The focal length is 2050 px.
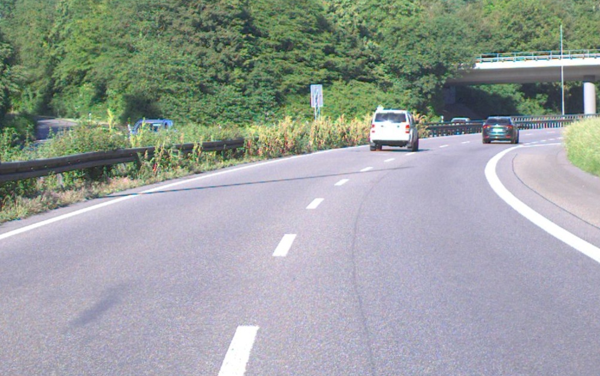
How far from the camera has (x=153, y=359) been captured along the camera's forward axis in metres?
13.1

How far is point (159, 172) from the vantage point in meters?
45.6

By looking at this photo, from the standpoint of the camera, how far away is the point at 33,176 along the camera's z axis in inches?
1325

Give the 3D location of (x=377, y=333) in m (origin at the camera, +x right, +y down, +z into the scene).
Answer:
(0.56, 1.04, 14.85)

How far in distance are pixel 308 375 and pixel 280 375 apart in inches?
7.3

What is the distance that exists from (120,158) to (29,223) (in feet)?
48.7

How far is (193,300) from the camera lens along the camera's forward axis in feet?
57.0

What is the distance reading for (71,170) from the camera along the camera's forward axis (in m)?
37.3

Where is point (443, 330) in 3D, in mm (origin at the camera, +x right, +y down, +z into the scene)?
(1057, 1043, 15128)

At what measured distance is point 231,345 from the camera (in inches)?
548

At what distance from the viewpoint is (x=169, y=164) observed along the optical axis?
1954 inches

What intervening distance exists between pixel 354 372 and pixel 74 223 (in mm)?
16421

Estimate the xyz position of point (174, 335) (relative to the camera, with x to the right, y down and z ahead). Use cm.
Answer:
(-88, 103, 1452)

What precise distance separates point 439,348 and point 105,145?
29.7 meters

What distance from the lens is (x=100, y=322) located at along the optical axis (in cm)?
1541

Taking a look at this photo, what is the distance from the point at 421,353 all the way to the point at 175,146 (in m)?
34.8

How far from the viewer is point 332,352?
13.6 meters
